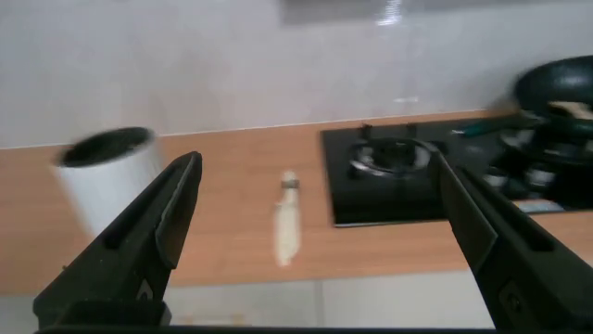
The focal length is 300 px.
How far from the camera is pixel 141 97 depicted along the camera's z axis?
2.962 feet

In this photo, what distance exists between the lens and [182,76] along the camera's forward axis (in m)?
0.864

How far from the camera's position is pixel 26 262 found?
543mm

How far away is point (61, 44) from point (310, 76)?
699mm

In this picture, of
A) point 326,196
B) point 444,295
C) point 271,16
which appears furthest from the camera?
point 271,16

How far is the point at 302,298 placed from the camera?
0.472 meters

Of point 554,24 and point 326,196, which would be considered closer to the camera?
point 326,196

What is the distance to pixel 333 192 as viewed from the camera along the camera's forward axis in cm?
61.6

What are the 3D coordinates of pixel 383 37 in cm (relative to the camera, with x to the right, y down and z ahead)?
(23.1, -34.5, 79.9)

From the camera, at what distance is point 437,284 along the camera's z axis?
451mm

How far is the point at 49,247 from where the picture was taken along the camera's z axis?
0.570m

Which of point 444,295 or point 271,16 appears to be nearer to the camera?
point 444,295

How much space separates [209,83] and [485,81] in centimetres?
79.2

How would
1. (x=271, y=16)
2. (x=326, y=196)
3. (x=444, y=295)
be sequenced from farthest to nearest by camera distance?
(x=271, y=16)
(x=326, y=196)
(x=444, y=295)

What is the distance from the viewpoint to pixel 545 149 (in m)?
0.642

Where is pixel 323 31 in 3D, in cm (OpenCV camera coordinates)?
(7.3, -35.9, 79.3)

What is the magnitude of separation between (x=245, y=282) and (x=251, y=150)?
42.2cm

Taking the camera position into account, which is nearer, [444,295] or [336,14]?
[444,295]

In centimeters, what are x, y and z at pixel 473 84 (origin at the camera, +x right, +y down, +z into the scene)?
(51.1, -23.8, 86.3)

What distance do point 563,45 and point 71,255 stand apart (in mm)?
1260

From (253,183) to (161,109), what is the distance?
1.469 ft

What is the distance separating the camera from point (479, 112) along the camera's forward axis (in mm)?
877

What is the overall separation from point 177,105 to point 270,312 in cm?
66.7
